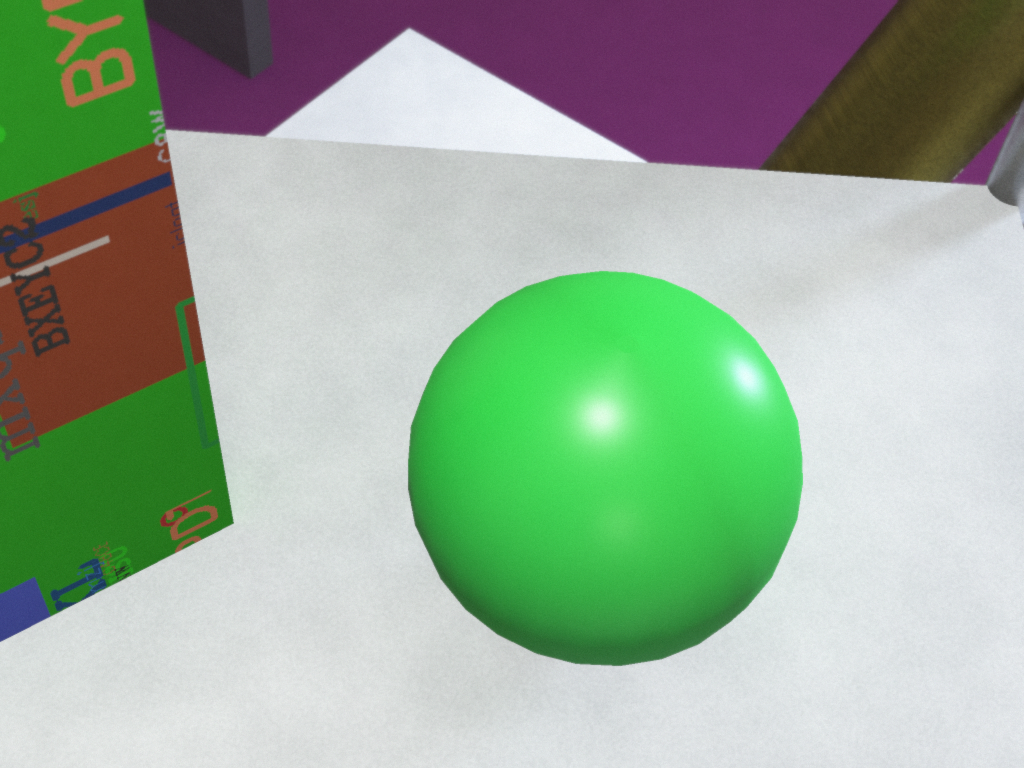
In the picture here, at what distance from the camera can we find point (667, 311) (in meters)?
0.248

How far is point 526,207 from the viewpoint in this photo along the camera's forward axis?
1.179 feet

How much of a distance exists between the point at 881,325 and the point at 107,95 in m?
0.203

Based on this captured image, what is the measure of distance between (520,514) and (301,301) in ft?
0.389

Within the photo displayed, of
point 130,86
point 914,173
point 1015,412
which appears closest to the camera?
point 130,86

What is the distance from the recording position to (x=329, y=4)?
7.208ft

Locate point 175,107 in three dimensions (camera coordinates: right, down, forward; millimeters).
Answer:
(-473, -389, 2041)

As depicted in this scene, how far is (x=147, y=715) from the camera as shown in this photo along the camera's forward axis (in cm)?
27.3

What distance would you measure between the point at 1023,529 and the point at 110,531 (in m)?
0.189

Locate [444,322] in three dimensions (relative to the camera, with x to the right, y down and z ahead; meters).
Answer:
(-0.016, -0.014, 0.336)

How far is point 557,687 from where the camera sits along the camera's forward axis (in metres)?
0.282

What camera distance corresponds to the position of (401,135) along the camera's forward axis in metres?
0.832

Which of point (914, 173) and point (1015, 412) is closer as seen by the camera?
point (1015, 412)

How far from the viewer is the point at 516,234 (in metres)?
0.354

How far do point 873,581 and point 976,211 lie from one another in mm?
117

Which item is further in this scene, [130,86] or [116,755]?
[116,755]

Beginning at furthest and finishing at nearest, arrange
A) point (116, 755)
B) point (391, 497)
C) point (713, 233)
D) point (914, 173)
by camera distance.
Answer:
1. point (914, 173)
2. point (713, 233)
3. point (391, 497)
4. point (116, 755)

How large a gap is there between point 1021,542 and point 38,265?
8.17 inches

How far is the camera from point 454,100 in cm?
85.2

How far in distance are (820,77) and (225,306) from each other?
195.3cm

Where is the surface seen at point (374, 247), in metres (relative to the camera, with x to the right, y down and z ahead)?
(-0.033, -0.033, 0.348)

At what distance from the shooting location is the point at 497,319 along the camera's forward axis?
0.835ft

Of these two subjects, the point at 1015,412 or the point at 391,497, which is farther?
the point at 1015,412
